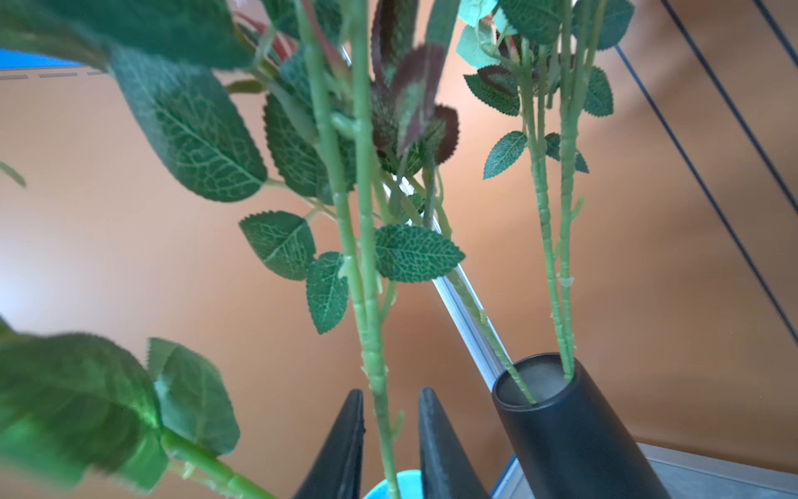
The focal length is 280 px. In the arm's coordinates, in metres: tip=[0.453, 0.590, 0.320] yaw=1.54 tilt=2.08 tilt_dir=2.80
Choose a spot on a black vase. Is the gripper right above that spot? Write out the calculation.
Black vase: pixel (574, 431)
Going straight down, the gripper lands at: (391, 402)
Offset right in the image ~ 0.079 m
Offset up in the image ~ 0.095 m, ignoring height (the point only appears below the landing spot because of the viewpoint)
Image right, in the arm's axes = (cos(yaw), sin(yaw)) = (cos(1.54), sin(1.54)) = (0.031, 1.000)
Image up, in the arm's axes = (-sin(yaw), cos(yaw)) = (-1.000, 0.031)
Move = offset right * image right + offset up * image up = 0.079 * (0.031, 1.000) + 0.095 * (-1.000, 0.031) = (-0.093, 0.082) m
Target = tip + move = (0.453, 0.590) + (-0.093, 0.082) = (0.360, 0.672) m
Distance to move = sqrt((-0.093)**2 + 0.082**2) = 0.124 m
Lined up (within 0.02 m)? 0.124 >= 0.02, so no
